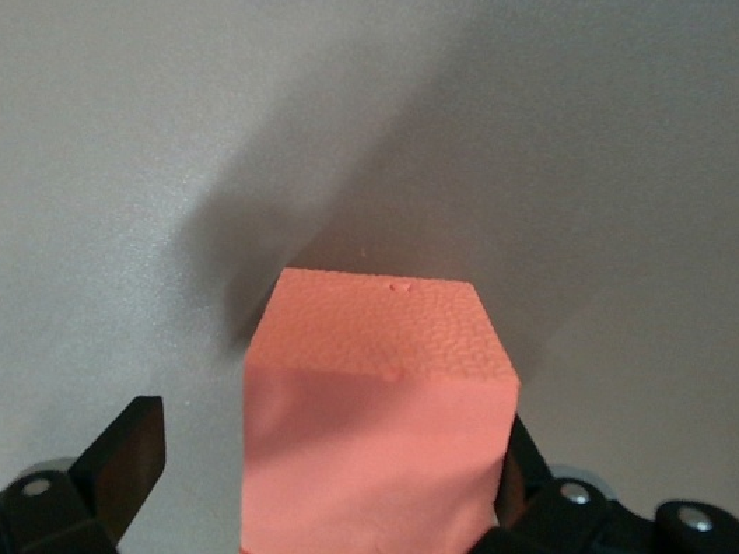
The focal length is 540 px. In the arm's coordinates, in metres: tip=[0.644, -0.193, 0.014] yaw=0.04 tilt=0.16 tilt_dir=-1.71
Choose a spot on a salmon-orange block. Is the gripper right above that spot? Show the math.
Salmon-orange block: at (384, 382)
Going straight down, the gripper lands at: (324, 429)
Offset right in the picture ~ 0.018 m
Offset up in the picture ~ 0.039 m
Picture right, in the arm's axes = (cos(yaw), sin(yaw)) = (cos(0.04), sin(0.04)) = (0.999, 0.040)
Picture up, in the arm's axes = (-sin(yaw), cos(yaw)) = (-0.040, 0.999)
Move = offset right * picture right + offset up * picture up = 0.018 * (0.999, 0.040) + 0.039 * (-0.040, 0.999) = (0.016, 0.040) m
Goal = tip + move = (0.644, -0.193) + (0.016, 0.040) = (0.660, -0.153) m
Distance to move = sqrt(0.016**2 + 0.040**2) = 0.043 m
Lined up (within 0.02 m)? 0.043 >= 0.02, so no
